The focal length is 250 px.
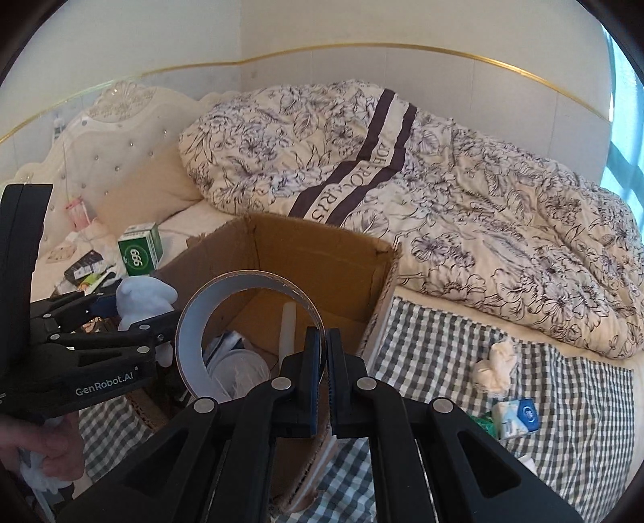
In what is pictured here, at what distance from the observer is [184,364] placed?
118 mm

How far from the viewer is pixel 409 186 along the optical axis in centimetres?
56.7

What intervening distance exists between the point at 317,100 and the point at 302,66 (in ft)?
1.99

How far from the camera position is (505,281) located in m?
0.33

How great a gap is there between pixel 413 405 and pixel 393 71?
46.40 inches

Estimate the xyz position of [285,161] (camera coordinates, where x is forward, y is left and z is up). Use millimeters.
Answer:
(642, 100, 304)

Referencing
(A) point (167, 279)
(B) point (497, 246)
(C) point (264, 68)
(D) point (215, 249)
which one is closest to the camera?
(A) point (167, 279)

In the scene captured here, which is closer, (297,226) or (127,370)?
(127,370)

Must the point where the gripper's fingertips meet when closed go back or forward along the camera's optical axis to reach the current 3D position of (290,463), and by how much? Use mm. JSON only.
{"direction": "forward", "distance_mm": 71}

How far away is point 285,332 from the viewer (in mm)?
331

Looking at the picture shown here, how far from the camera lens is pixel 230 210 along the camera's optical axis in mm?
606

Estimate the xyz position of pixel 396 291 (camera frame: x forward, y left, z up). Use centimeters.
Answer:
(40.7, -12.6, -3.6)

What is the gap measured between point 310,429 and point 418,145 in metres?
0.77

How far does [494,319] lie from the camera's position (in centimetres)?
33.7

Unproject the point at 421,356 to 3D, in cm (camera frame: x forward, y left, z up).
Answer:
(30.6, -13.6, -11.8)

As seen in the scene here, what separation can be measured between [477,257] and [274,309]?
345 mm

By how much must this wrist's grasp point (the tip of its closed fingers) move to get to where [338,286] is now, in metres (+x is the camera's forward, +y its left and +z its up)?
(0.196, -0.021, 0.015)

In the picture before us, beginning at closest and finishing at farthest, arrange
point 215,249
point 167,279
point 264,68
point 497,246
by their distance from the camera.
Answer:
point 167,279 < point 215,249 < point 497,246 < point 264,68

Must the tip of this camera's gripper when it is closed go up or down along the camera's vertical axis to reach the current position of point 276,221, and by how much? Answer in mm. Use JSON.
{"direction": "up", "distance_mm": 99}

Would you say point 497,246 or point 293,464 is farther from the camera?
point 497,246

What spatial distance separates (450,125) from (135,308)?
0.91 meters

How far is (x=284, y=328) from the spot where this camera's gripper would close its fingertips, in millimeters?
219

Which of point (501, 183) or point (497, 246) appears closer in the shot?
point (497, 246)

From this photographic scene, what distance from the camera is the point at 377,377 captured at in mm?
288

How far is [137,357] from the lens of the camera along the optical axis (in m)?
0.09

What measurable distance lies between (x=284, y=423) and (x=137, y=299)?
0.456 ft

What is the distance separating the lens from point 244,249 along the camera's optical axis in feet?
1.12
